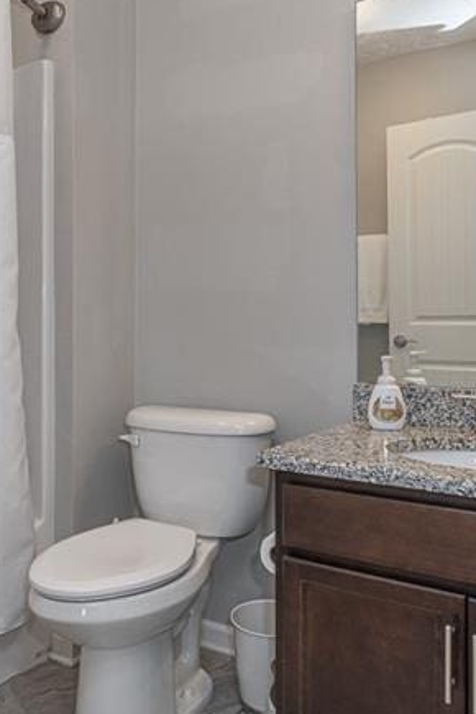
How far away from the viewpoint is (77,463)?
2093 mm

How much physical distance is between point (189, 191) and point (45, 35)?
676mm

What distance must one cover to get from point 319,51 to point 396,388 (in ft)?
3.25

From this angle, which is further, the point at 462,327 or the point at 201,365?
the point at 201,365

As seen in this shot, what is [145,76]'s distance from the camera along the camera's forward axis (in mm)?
2230

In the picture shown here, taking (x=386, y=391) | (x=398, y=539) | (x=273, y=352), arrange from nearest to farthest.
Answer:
(x=398, y=539)
(x=386, y=391)
(x=273, y=352)

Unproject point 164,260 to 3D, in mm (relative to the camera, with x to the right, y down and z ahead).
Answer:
(-247, -328, 2235)

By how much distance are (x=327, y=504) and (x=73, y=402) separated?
0.96 m

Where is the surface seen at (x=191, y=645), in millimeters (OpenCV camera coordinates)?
(-137, 805, 1960)

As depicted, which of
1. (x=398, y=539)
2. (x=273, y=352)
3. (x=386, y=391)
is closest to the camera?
(x=398, y=539)

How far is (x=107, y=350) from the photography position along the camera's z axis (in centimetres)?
219

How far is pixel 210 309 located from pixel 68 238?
0.50 meters

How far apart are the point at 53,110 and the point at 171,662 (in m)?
1.61

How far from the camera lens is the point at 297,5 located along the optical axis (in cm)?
195

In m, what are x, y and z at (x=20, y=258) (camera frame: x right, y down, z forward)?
(-0.69, -0.31, 2.07)

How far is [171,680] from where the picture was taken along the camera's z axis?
1767 mm

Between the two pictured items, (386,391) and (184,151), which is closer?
(386,391)

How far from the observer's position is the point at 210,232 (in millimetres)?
2136

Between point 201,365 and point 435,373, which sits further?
point 201,365

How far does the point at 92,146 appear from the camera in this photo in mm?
2082

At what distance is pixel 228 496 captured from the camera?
1.93 m

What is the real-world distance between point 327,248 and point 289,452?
2.35 feet

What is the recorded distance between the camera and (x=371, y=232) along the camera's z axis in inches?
73.8
